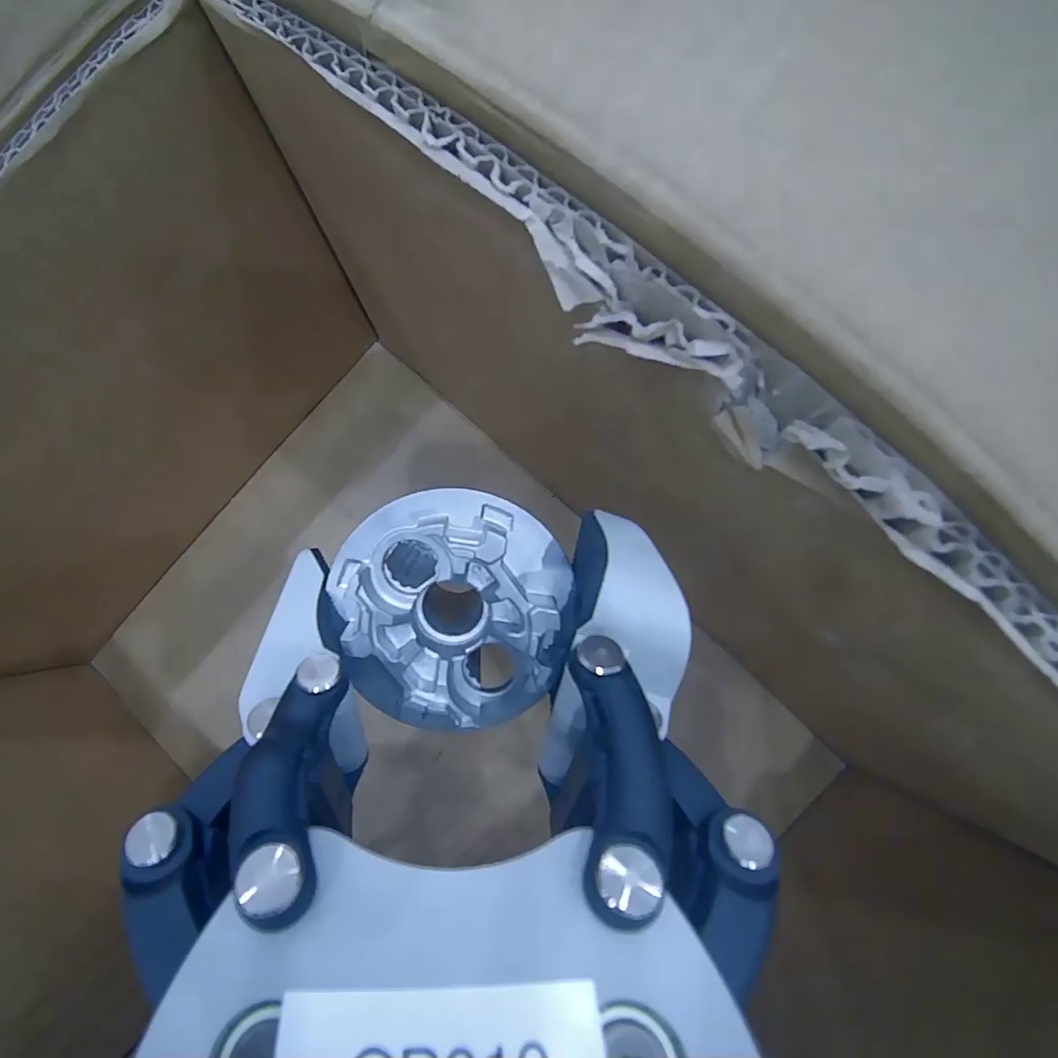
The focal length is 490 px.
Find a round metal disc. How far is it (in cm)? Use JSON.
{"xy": [452, 642], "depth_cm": 10.2}
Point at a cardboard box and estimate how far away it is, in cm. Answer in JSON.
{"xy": [128, 383], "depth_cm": 15.0}
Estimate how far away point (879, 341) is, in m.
0.068
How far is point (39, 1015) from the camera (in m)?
0.117
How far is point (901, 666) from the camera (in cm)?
10.4
